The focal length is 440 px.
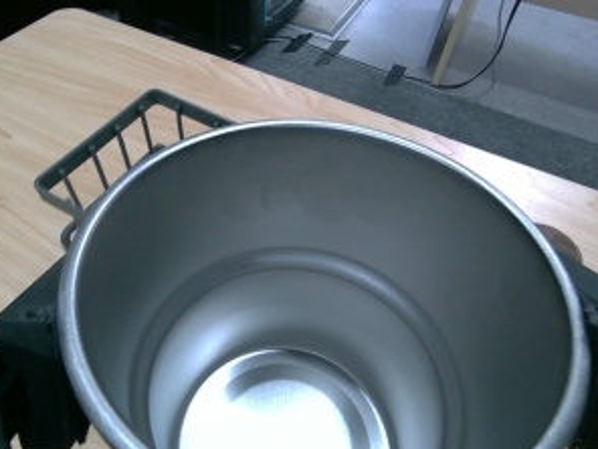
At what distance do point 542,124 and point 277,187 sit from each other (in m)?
1.589

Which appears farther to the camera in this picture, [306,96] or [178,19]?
[178,19]

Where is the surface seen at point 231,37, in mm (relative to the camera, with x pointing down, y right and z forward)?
(-644, -235, 1498)

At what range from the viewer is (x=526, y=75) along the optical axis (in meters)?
1.606

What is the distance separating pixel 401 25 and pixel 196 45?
81.4cm

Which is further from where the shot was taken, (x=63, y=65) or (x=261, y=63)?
(x=261, y=63)

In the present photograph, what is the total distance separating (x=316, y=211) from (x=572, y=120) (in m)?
1.663

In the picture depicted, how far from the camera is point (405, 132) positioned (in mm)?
403

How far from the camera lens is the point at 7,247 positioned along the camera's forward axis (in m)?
0.292

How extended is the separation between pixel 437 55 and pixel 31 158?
62.61 inches

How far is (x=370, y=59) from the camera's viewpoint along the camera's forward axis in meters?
1.603

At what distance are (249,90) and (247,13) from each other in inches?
45.34

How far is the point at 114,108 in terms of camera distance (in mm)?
391

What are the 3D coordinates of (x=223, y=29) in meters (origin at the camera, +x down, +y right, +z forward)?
(-0.665, -0.260, 1.481)

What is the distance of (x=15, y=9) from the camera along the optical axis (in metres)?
1.084

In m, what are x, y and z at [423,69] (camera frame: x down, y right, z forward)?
(-0.546, 0.435, 1.582)

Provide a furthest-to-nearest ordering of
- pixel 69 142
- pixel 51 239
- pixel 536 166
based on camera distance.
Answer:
pixel 536 166 > pixel 69 142 > pixel 51 239

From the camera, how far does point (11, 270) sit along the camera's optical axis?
283mm

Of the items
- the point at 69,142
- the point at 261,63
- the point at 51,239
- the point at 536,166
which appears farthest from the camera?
the point at 261,63

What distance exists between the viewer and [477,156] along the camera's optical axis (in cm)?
38.9

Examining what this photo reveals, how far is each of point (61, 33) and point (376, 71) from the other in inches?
49.62

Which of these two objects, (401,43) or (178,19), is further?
(401,43)

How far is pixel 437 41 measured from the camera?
5.486 feet
